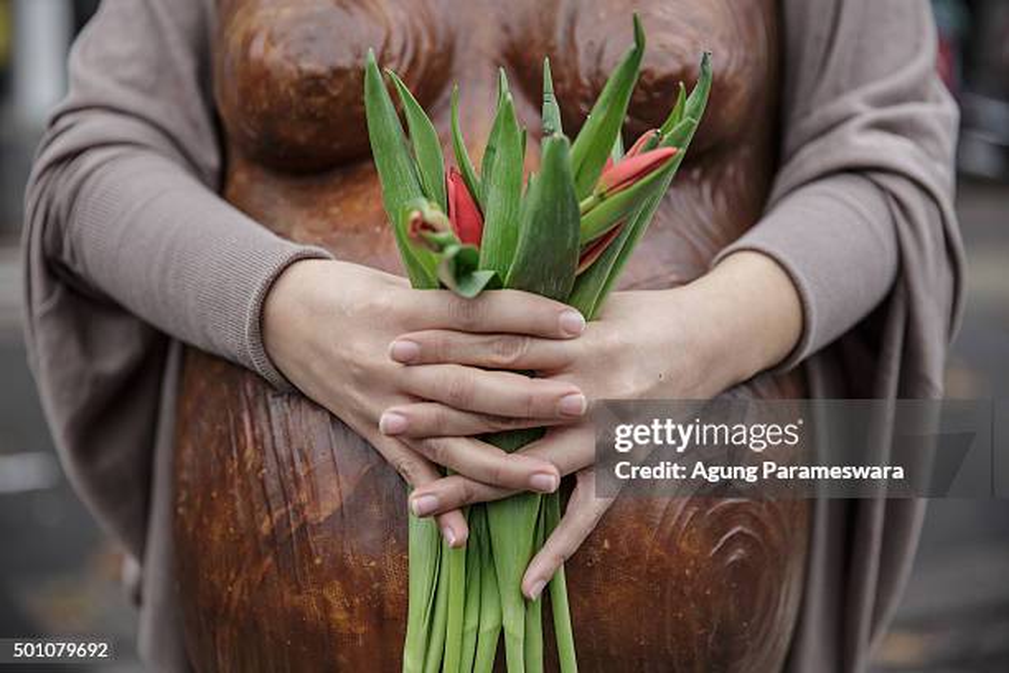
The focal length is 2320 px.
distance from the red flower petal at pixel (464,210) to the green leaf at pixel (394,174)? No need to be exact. 0.04 m
